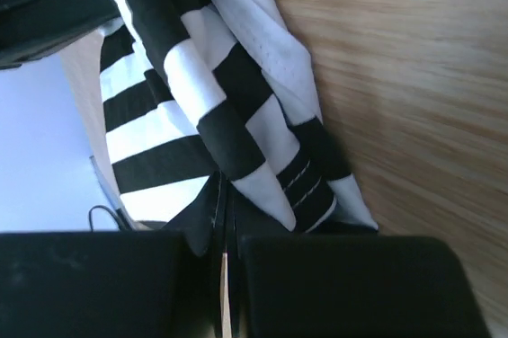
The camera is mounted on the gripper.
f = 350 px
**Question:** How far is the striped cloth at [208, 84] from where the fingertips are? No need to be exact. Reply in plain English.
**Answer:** The fingertips are 5 cm from the striped cloth.

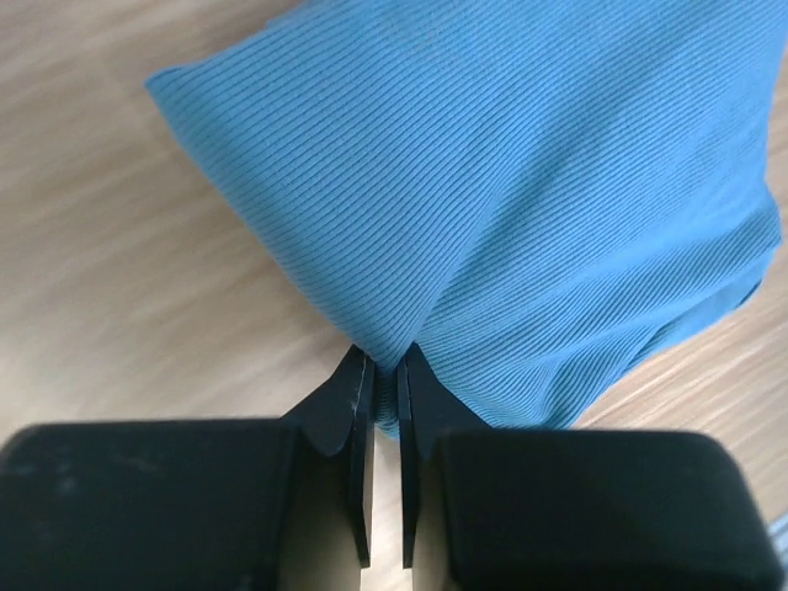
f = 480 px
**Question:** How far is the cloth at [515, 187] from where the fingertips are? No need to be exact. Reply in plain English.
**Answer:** The fingertips are 6 cm from the cloth at [515, 187].

